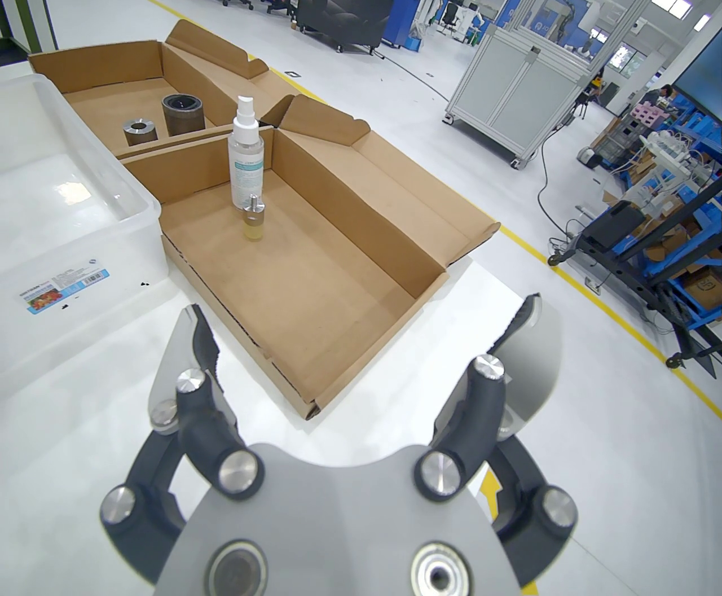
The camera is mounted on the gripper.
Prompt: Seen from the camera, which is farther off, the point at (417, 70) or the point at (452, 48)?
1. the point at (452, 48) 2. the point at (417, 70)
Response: 1. the point at (452, 48)

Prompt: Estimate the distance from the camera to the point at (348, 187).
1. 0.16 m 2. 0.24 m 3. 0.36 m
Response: 3. 0.36 m

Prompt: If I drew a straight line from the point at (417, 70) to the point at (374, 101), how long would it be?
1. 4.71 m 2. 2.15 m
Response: 2. 2.15 m

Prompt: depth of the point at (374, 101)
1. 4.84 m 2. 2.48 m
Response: 2. 2.48 m

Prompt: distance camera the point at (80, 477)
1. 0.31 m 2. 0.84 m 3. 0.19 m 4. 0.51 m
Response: 3. 0.19 m

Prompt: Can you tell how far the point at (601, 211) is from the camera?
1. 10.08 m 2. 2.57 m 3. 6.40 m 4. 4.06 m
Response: 2. 2.57 m

